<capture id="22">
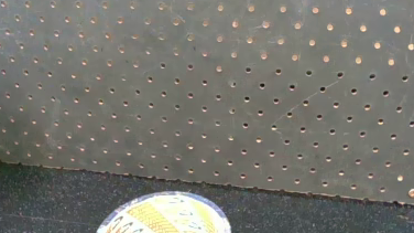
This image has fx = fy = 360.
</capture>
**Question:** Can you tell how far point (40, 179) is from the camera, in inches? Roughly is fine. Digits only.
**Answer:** 15

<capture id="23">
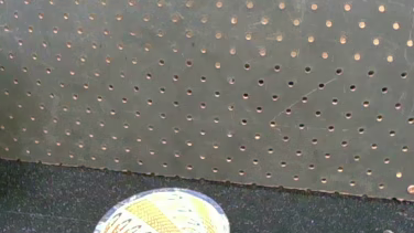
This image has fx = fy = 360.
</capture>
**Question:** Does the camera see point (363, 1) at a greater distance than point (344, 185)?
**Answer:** No.

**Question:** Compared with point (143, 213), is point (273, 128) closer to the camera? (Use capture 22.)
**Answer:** No.

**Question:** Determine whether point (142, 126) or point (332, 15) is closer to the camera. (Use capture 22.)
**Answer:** point (332, 15)

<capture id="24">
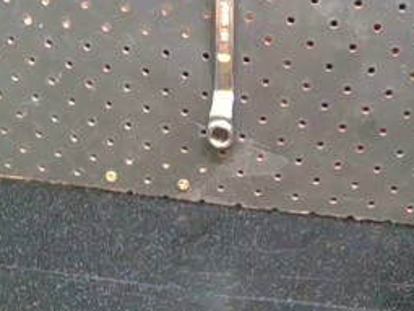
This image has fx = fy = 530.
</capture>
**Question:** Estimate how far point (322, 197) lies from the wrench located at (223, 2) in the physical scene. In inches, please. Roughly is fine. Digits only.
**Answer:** 6

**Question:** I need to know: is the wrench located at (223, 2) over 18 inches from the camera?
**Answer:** No.

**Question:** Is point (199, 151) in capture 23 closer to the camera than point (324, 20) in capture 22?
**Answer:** No.

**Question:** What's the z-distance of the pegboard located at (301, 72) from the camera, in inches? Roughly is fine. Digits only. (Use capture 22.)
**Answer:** 12

